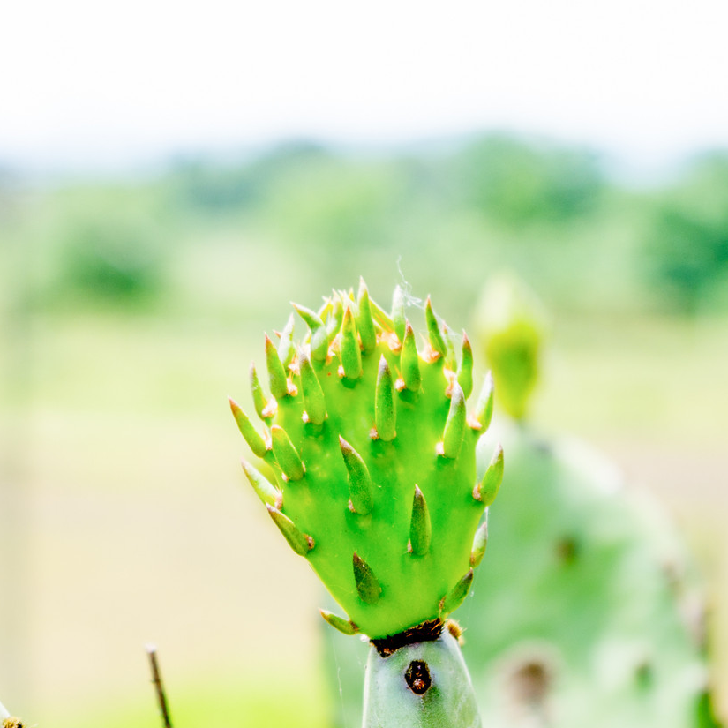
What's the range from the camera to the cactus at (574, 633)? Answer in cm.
about 56.8 cm

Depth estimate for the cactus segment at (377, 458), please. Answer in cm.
about 43.8 cm

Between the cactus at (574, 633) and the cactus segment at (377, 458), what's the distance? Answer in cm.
about 15.7 cm

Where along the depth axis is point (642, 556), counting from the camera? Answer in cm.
about 56.9 cm

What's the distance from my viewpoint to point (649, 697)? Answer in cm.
about 55.5 cm

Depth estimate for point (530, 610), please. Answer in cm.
about 57.2 cm

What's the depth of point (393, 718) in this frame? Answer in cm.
about 43.9 cm

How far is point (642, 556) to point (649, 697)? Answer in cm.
about 4.4 cm

